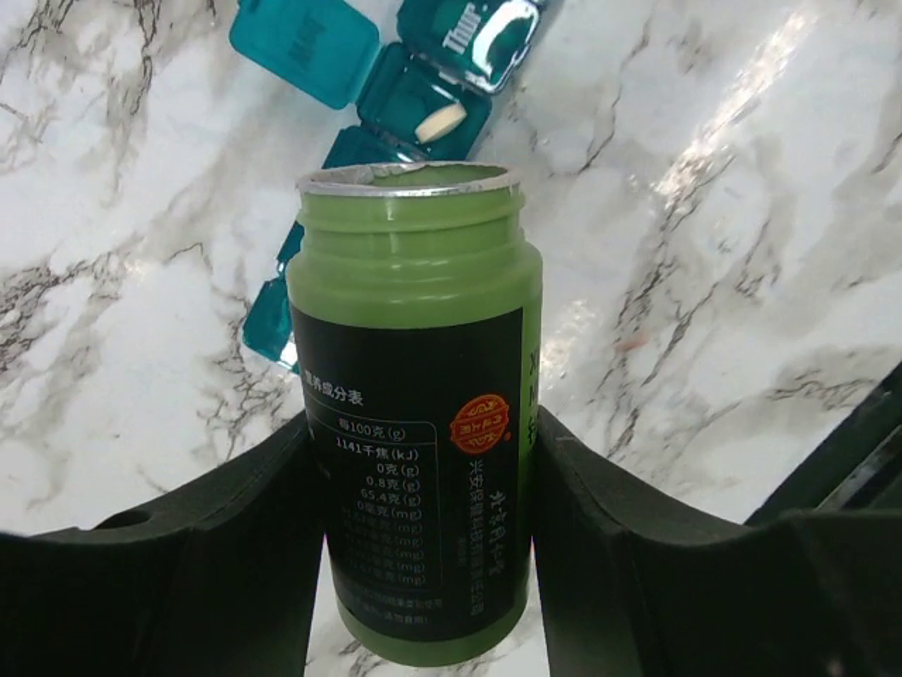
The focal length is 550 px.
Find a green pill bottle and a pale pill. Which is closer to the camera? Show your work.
Green pill bottle: pixel (415, 275), depth ≈ 9.0 cm
Pale pill: pixel (446, 119), depth ≈ 17.9 cm
Compare the depths: 9.0 < 17.9
Closer to the camera: green pill bottle
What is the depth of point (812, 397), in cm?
22.0
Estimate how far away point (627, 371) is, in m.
0.219
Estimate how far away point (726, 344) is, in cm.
21.5
